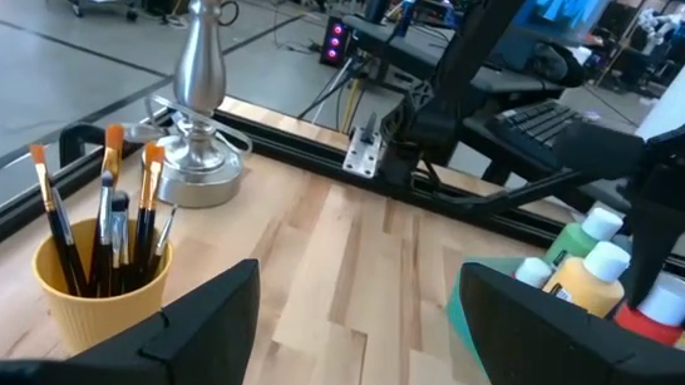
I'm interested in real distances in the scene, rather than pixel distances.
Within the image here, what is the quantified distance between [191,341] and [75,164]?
502 mm

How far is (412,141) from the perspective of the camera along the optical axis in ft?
1.94

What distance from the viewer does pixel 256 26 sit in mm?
4629

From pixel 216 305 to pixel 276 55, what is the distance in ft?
13.83

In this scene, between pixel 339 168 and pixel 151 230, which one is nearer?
pixel 151 230

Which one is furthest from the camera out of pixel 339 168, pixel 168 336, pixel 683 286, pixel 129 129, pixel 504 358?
pixel 339 168

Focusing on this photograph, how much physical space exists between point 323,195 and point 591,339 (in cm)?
53.4

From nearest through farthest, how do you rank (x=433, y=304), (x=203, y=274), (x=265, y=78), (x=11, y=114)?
(x=203, y=274), (x=433, y=304), (x=11, y=114), (x=265, y=78)

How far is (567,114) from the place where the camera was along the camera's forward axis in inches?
40.48

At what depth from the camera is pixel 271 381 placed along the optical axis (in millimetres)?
329

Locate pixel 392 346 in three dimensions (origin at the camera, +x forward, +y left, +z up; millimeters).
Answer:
(397, -48, -152)

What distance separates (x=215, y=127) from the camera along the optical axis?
49.4 centimetres

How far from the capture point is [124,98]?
2506 mm

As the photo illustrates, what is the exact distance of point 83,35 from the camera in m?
3.15

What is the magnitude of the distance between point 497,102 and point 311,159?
1.627 feet

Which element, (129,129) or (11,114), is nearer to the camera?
(129,129)

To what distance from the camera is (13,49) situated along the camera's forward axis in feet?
8.62

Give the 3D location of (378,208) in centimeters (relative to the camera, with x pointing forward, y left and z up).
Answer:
(60.4, -5.2, -2.4)

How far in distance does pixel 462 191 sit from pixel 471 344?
319 millimetres

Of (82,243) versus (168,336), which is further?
(82,243)

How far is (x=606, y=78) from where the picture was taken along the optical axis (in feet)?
16.41

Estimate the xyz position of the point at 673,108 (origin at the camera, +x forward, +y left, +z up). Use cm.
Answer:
(337.4, -265.0, 67.2)

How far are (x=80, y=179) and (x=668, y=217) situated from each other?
0.54 m
